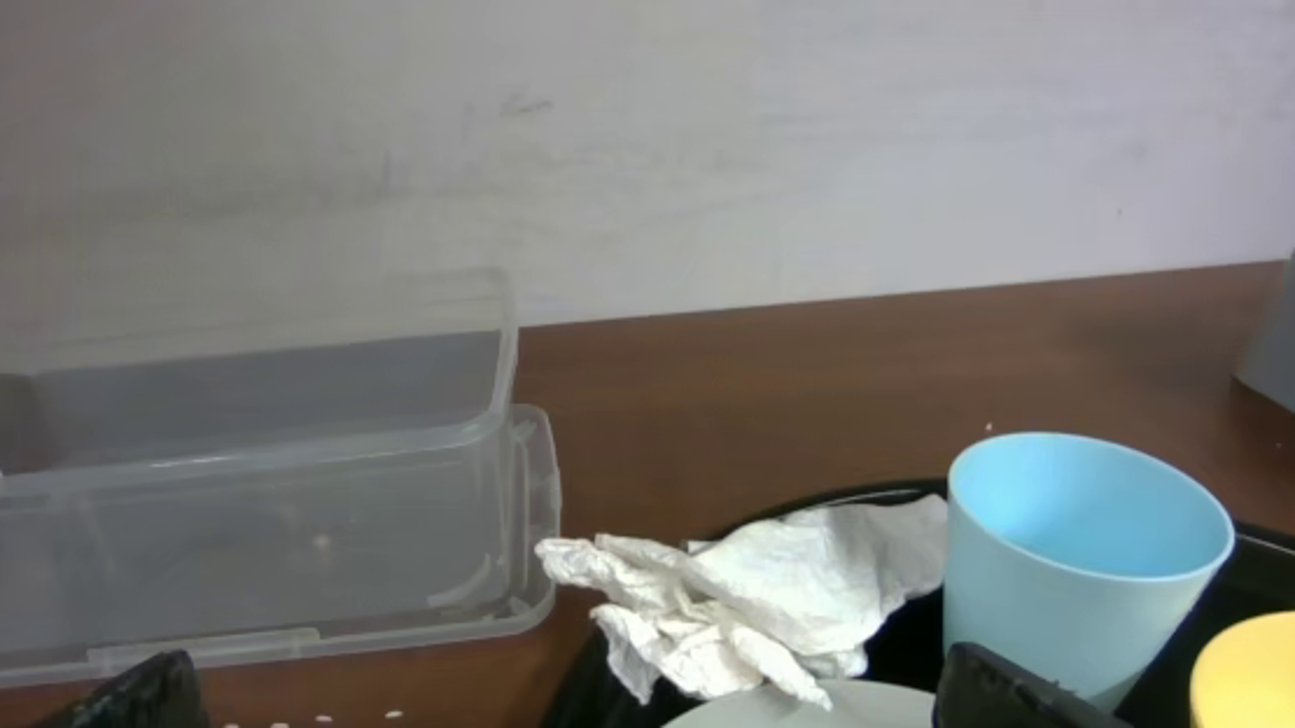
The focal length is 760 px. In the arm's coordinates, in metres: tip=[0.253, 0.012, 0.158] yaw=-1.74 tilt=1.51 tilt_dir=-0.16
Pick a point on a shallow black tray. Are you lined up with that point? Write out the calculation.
Shallow black tray: at (598, 722)
Going straight down, the gripper lands: below the picture
Error right in the picture: about -0.005 m
Error up in the picture: about 0.121 m
Picture right, in the arm's axes = (cos(yaw), sin(yaw)) = (cos(-1.74), sin(-1.74)) = (-0.168, -0.986)
Picture up, in the arm's axes = (-sin(yaw), cos(yaw)) = (0.986, -0.168)
Move = error right * picture right + error up * picture up = -0.005 * (-0.168, -0.986) + 0.121 * (0.986, -0.168) = (0.120, -0.015) m
Target = tip + move = (0.253, 0.012) + (0.120, -0.015) = (0.373, -0.003) m
Distance to move = sqrt(0.120^2 + (-0.015)^2) = 0.121 m
Lined up (within 0.02 m)? 0.121 >= 0.02, so no
